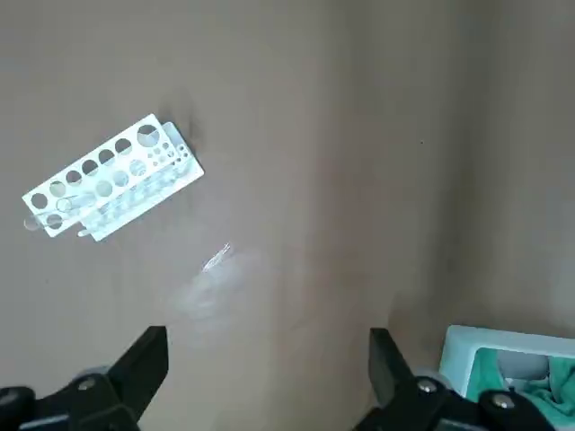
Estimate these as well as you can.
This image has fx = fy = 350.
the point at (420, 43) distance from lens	55.7 cm
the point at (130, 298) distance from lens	61.0 cm
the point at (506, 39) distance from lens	56.0 cm
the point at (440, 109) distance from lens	57.5 cm
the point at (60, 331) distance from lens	61.5 cm
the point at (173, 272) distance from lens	60.5 cm
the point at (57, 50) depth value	54.1 cm
